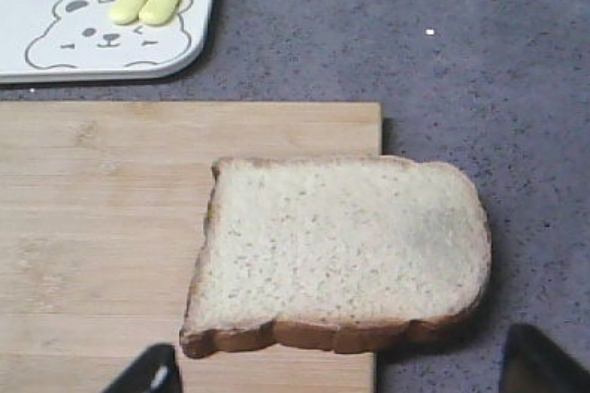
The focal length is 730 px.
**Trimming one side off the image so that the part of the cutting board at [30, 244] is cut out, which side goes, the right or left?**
left

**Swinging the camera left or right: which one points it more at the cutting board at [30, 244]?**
left

